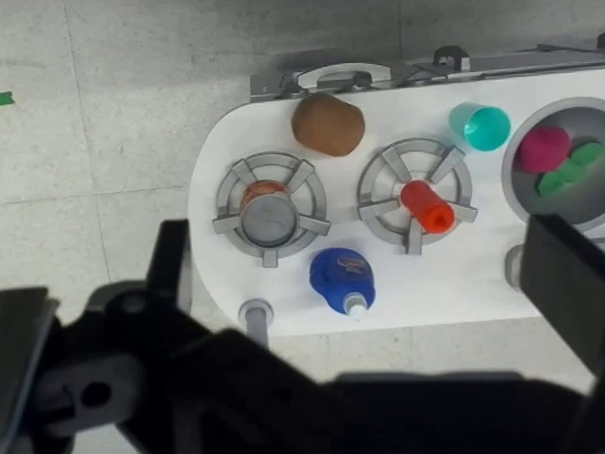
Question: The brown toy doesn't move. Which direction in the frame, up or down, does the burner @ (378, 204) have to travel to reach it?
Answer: up

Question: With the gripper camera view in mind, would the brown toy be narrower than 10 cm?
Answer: yes

